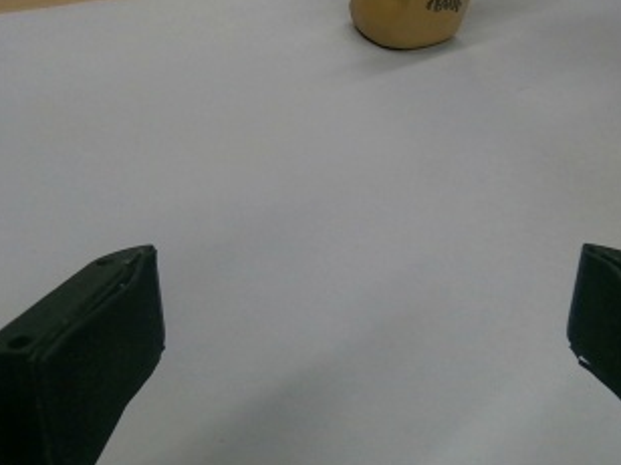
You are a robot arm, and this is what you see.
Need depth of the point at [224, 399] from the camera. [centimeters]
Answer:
13.8
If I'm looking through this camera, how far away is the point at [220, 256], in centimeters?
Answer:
17.7
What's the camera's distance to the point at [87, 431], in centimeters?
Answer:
6.8
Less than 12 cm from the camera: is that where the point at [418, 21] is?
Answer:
no
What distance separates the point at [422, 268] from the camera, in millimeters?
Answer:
180
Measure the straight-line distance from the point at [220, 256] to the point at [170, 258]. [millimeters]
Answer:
20
